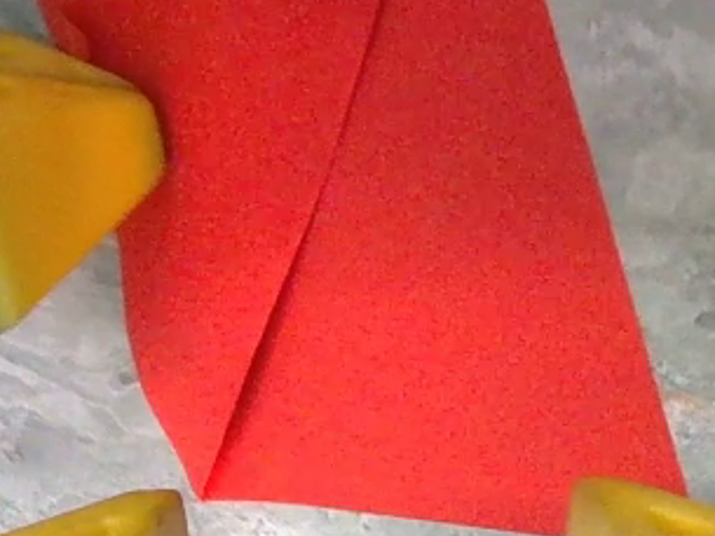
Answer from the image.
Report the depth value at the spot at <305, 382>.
around 15.2 cm

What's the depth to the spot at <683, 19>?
around 9.2 cm

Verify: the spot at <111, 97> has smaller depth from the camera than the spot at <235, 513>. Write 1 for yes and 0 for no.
1

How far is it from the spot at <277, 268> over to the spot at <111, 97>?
around 3.8 cm

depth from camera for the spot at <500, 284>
around 12.0 cm

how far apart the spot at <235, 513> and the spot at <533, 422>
around 7.9 cm

